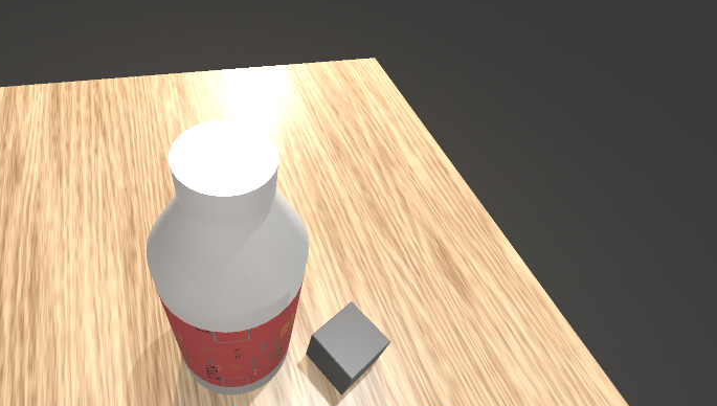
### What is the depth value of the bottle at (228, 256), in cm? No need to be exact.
It's 12 centimeters away.

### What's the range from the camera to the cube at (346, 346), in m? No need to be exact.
That's 0.20 meters.

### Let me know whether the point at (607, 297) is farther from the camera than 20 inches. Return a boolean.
true

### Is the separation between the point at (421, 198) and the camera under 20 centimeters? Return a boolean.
false

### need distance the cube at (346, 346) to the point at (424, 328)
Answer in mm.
~66 millimeters

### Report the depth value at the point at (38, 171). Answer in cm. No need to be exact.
Roughly 26 centimeters.

